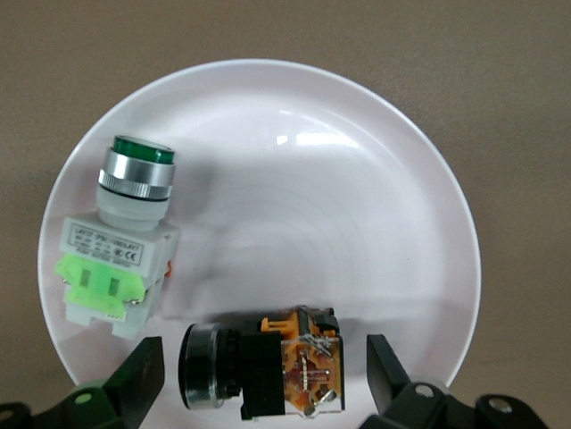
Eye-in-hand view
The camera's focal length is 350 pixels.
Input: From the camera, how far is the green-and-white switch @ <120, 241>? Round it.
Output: 5 inches
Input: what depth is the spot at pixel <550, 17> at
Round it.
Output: 6 inches
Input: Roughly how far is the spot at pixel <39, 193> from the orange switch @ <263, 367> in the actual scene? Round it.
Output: 5 inches
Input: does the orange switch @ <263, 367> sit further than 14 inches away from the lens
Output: no
